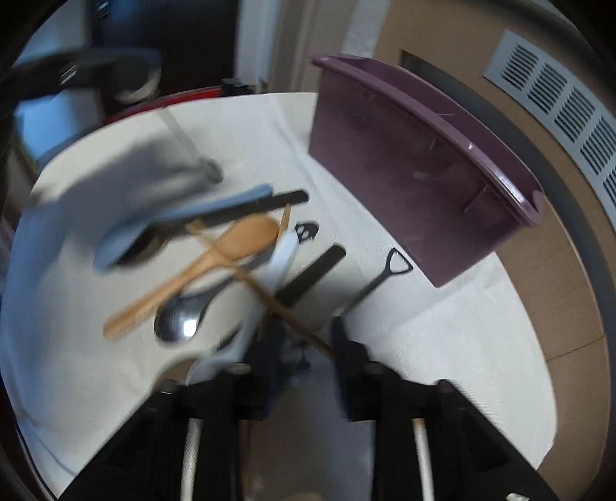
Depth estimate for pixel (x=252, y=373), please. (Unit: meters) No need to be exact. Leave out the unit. 0.08
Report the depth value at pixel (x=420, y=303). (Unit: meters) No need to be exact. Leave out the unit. 0.17
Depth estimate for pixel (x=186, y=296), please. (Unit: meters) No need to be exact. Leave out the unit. 0.14
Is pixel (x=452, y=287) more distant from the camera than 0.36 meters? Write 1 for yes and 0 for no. 0
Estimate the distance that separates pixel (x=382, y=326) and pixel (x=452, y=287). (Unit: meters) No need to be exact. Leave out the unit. 0.09
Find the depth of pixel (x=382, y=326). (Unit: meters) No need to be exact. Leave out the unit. 0.16
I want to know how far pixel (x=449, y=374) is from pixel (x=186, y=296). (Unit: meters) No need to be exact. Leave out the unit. 0.20
